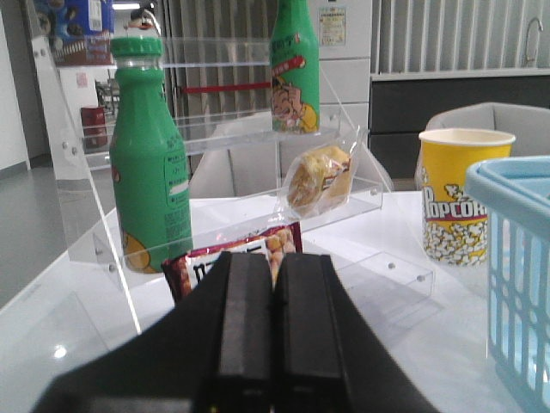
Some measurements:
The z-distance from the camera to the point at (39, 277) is 60.6 cm.
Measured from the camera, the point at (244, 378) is 7.0 cm away.
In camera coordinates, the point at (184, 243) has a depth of 38.7 cm.
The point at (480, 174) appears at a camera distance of 35.8 cm.
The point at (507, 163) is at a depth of 39.8 cm.
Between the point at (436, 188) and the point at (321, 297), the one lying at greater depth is the point at (436, 188).
